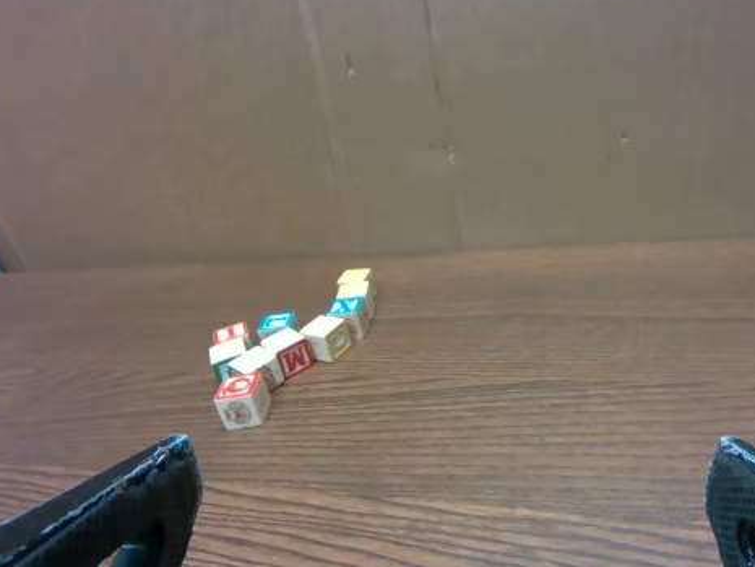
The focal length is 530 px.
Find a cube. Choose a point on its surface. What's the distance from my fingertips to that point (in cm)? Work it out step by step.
Where the fingertips would meet: pixel (448, 466), depth ≈ 9.5 cm
Cube: pixel (244, 397), depth ≈ 39.6 cm
Forward = object depth − fingertip depth = 39.6 − 9.5 = 30.1 cm
Right of the fingertips ≈ -15.5 cm
Down from the fingertips ≈ 5.9 cm
Total distance = √(forward² + right² + down²) = √(30.1² + (-15.5)² + 5.9²) = 34.4 cm
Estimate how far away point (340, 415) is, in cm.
40.3
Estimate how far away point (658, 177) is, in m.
0.562
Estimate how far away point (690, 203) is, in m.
0.565
